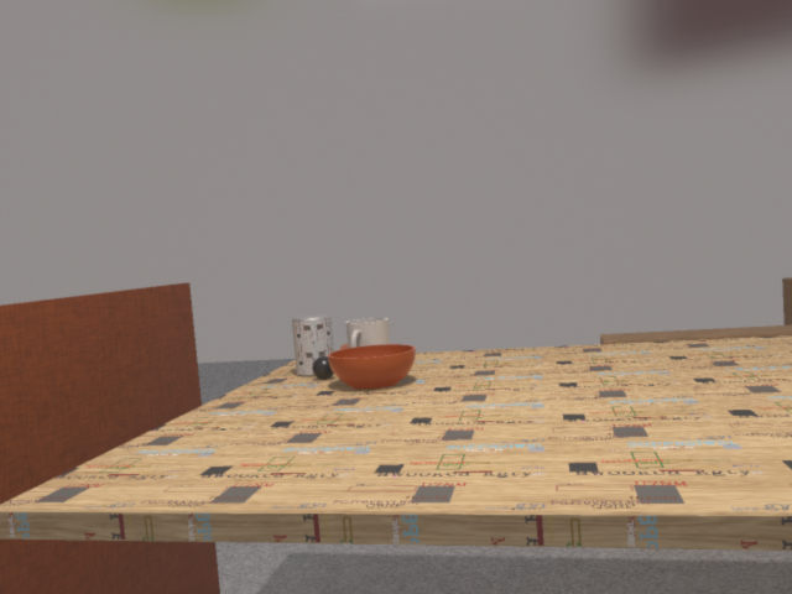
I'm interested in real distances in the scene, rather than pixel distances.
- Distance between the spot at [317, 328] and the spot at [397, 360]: 23.5 cm
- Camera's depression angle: 4 deg
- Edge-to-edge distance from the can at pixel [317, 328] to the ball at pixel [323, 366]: 1.8 cm
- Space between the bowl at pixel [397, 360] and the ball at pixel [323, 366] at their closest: 3.3 cm
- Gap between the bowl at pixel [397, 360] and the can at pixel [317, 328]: 8.3 cm
